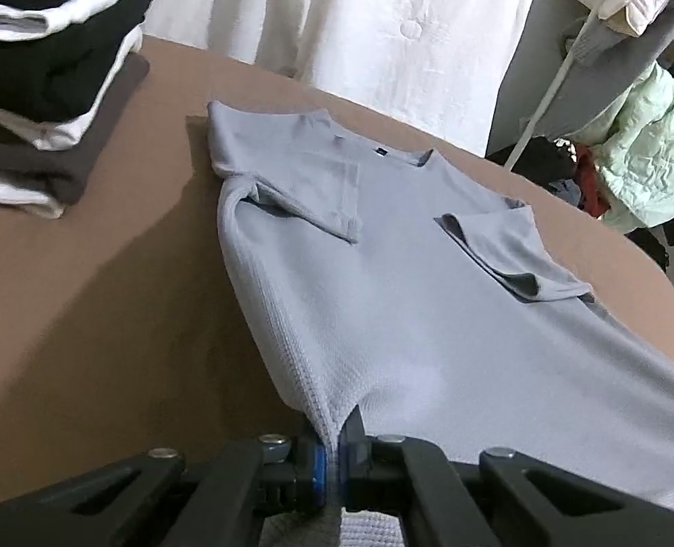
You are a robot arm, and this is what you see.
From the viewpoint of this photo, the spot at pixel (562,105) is 1264mm away.
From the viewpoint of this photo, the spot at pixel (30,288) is 320mm away.
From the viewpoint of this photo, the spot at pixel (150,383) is 304mm away.
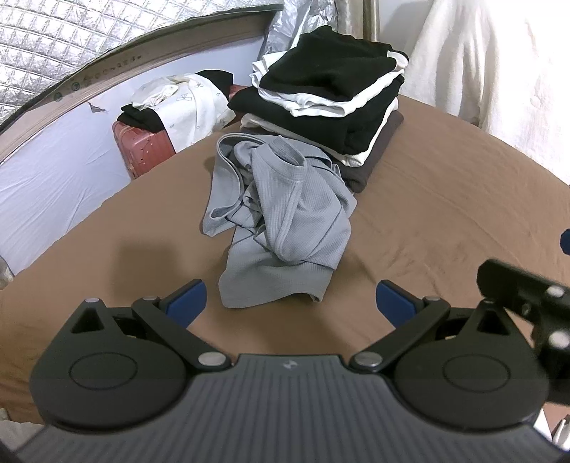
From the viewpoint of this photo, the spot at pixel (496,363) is 50mm away.
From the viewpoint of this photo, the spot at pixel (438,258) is 355mm away.
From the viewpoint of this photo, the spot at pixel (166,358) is 61mm away.
